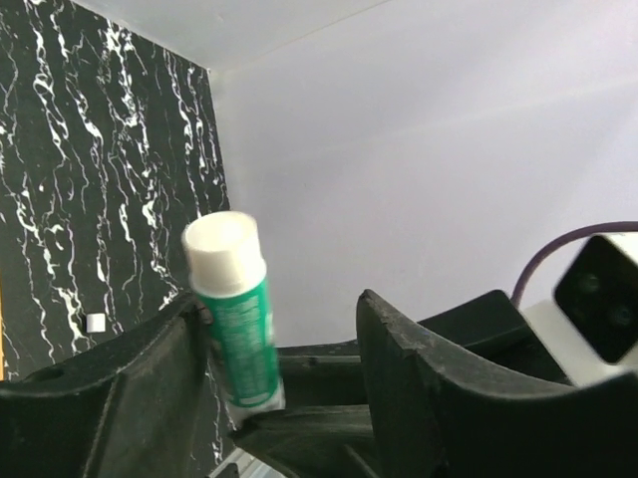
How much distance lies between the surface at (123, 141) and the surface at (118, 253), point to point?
Around 16.4 cm.
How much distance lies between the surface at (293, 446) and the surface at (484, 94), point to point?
Around 70.2 cm.
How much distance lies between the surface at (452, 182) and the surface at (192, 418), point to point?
Around 68.0 cm.
